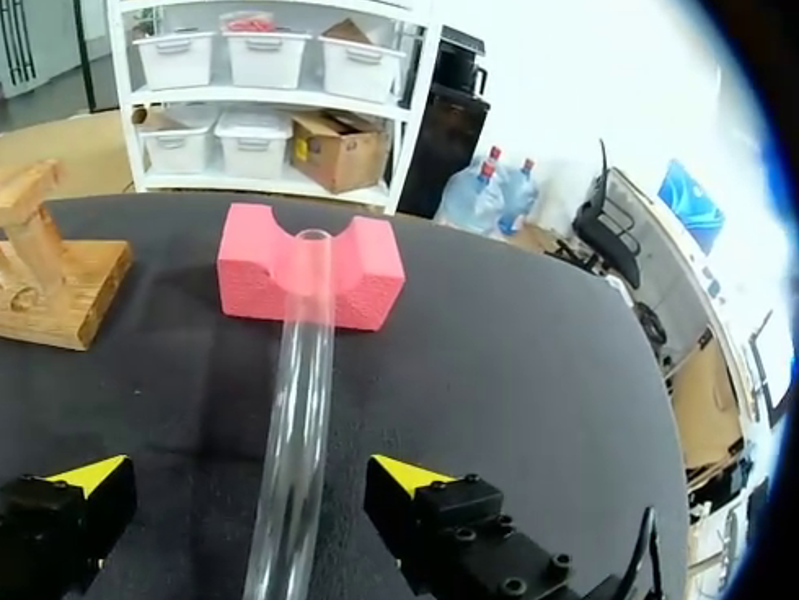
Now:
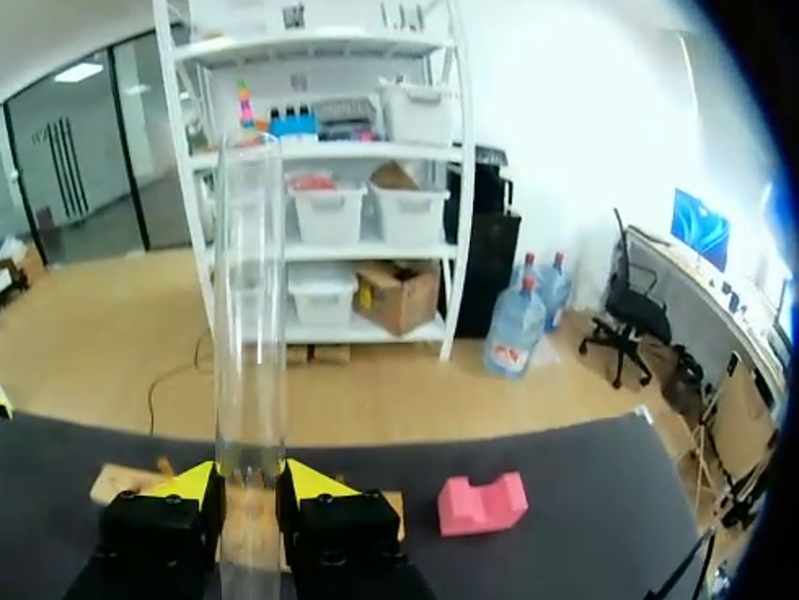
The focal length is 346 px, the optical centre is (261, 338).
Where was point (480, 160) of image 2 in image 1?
[452, 40]
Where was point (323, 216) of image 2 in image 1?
[258, 57]
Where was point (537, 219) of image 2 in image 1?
[511, 118]
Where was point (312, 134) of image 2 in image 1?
out of view
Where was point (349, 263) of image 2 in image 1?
[285, 110]
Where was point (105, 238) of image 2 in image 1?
[51, 104]
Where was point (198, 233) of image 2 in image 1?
[123, 76]
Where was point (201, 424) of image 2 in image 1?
hidden
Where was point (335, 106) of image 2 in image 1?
out of view
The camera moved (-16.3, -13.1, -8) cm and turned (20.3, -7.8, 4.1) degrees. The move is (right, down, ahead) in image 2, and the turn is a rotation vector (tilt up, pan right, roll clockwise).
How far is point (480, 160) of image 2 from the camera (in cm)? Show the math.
In image 1: (452, 40)
Lens distortion: too large to triangulate
Depth ~ 128.1 cm
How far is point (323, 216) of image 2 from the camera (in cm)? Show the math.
In image 1: (258, 57)
Lens distortion: too large to triangulate
Depth ~ 125.0 cm
